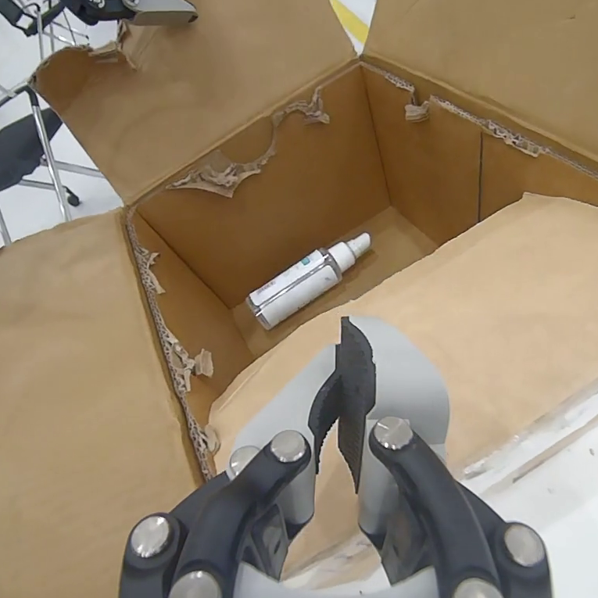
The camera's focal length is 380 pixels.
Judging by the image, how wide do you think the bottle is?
4.0 cm
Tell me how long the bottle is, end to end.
14.9 cm
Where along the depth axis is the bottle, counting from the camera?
38.7 cm
